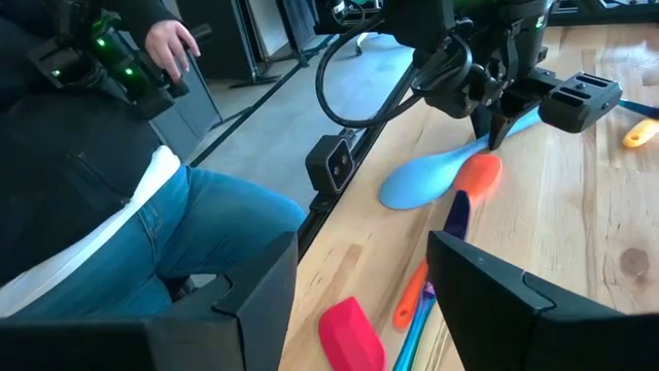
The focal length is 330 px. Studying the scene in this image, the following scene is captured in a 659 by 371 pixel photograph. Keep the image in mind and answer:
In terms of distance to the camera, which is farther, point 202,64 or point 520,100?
point 202,64

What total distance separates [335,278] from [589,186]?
0.246 metres

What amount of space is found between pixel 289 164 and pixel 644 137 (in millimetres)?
1555

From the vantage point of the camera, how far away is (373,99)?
208.4 cm

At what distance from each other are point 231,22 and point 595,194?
2730 mm

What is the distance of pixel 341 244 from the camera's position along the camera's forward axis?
1.035ft

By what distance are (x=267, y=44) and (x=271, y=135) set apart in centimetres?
127.3

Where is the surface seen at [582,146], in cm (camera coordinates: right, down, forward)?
(25.1, -3.9, 33.7)

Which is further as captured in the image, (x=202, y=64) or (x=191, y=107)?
(x=202, y=64)

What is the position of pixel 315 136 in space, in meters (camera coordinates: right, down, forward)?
(-0.115, -0.278, 1.913)

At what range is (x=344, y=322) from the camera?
9.99 inches

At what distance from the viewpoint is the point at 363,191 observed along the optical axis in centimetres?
35.9

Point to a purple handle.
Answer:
(459, 210)

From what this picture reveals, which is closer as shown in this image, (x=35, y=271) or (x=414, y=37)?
(x=414, y=37)

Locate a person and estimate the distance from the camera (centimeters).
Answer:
(154, 227), 57.7 centimeters

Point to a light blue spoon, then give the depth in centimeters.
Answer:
[421, 184], 33.8 centimeters

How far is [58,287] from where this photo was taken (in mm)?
471

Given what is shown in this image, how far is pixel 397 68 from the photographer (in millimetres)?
2317

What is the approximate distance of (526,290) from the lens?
0.216ft

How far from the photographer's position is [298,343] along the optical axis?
256 mm

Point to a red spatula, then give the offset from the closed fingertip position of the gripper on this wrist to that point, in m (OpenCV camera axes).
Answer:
(350, 330), offset (0.001, 0.090, 0.139)
